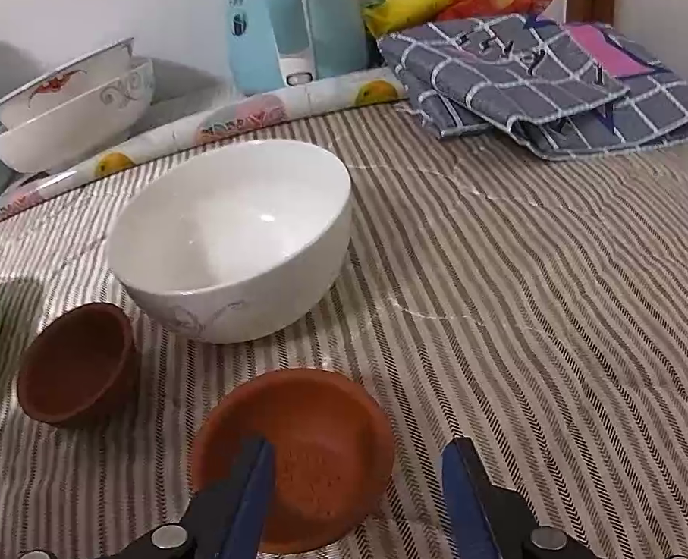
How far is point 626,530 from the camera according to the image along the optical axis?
0.445 ft

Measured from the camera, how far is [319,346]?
8.66 inches

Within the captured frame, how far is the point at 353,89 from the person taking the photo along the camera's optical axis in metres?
0.394

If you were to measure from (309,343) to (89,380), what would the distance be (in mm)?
120

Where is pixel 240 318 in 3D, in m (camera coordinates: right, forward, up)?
(-0.042, 0.187, -0.016)

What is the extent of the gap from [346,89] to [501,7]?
0.594ft

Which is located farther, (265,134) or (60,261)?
(265,134)

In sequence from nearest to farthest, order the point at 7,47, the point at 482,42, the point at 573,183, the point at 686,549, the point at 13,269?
the point at 686,549 → the point at 573,183 → the point at 13,269 → the point at 482,42 → the point at 7,47

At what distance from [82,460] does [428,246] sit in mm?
217

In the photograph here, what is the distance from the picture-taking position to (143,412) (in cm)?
20.4

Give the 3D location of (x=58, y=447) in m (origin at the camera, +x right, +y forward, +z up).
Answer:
(-0.147, 0.195, -0.081)

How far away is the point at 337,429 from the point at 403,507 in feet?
0.128

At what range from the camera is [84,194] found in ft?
1.248

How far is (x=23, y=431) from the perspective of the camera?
20.3 centimetres

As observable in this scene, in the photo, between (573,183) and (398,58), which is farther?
(398,58)

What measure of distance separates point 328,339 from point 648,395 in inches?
6.11

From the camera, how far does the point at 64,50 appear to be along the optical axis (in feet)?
1.490

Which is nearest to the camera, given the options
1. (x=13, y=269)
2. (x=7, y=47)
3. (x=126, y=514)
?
(x=126, y=514)

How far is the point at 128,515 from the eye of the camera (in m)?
0.166

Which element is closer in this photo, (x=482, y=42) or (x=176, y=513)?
(x=176, y=513)

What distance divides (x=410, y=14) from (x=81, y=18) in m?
0.387

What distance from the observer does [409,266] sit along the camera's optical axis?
253 mm

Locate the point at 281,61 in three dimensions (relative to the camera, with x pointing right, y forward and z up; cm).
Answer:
(-5.8, 40.1, 20.5)
